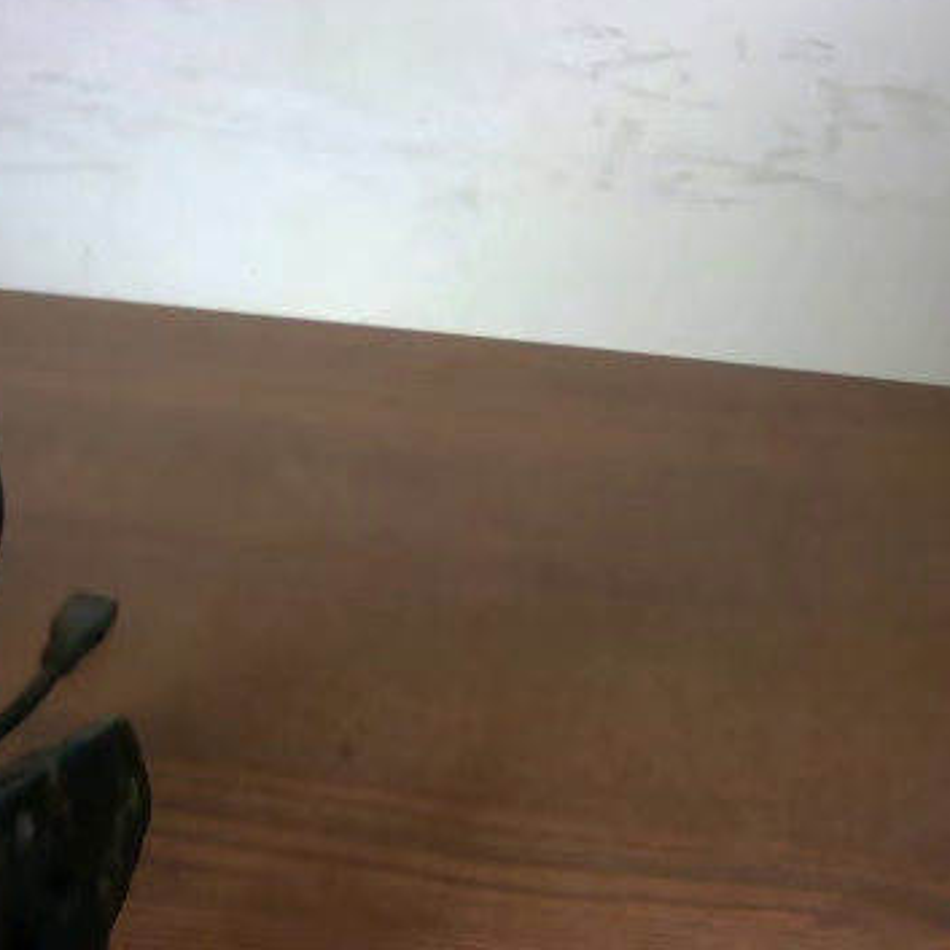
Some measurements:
Along where the gripper points, the separation between its tips and the small connector at (84,617) is 21.7 centimeters.
Centering the tool tip on the small connector at (84,617) calls for a sideways translation of 19.8 centimeters left.
